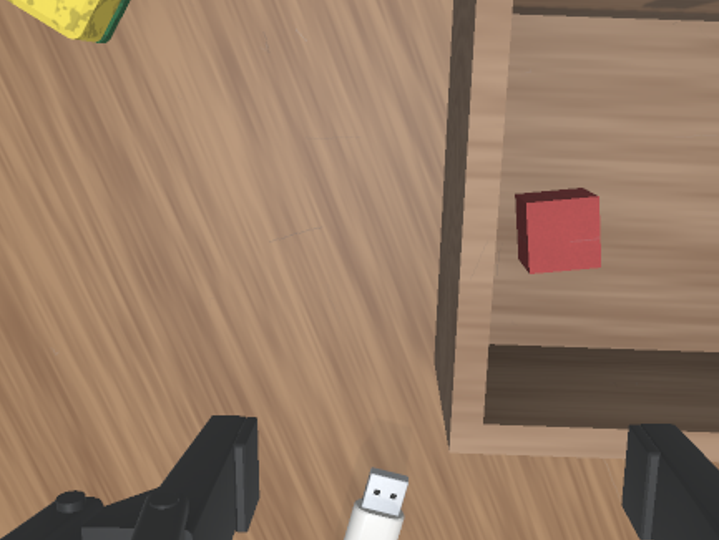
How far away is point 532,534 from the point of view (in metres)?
0.26

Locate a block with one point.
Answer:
(558, 230)

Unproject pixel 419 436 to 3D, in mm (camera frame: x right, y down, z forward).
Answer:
(19, 52, 250)

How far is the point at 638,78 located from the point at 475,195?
0.08m

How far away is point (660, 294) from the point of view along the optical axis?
0.768 feet

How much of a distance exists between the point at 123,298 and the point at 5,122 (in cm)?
5.9

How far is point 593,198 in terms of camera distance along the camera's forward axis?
21.0 centimetres

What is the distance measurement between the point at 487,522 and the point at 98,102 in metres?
0.17

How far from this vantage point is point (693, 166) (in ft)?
0.74

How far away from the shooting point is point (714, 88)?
0.22 m

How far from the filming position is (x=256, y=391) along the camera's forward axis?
0.25m

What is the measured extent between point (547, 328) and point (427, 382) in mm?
40

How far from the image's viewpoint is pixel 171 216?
23.7cm

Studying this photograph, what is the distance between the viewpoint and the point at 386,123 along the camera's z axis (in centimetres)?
23.0

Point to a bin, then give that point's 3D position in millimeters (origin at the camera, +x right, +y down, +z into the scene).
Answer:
[703,205], at (98, -18, 228)

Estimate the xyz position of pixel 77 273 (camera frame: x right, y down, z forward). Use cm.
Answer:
(-8.3, 0.1, 24.2)
